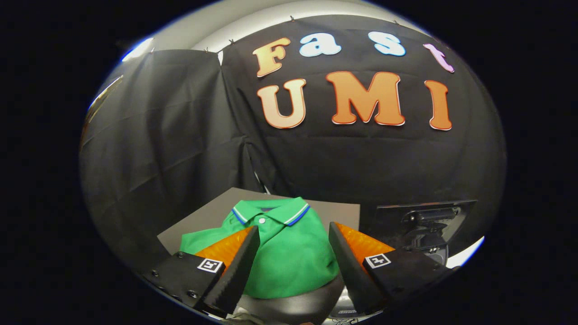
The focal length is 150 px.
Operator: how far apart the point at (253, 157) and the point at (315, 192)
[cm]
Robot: Around 54.3 centimeters.
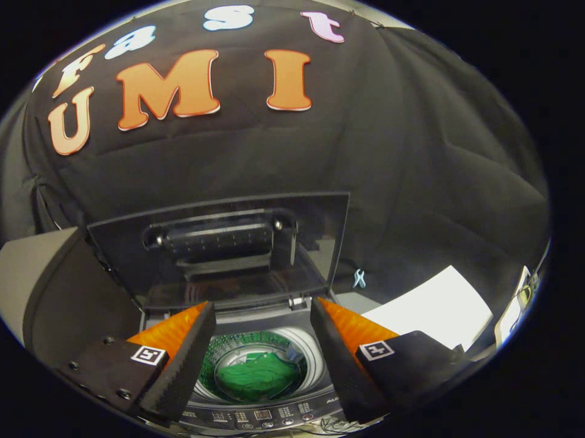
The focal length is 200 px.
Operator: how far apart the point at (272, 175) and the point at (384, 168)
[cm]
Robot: Around 48.9 centimeters.
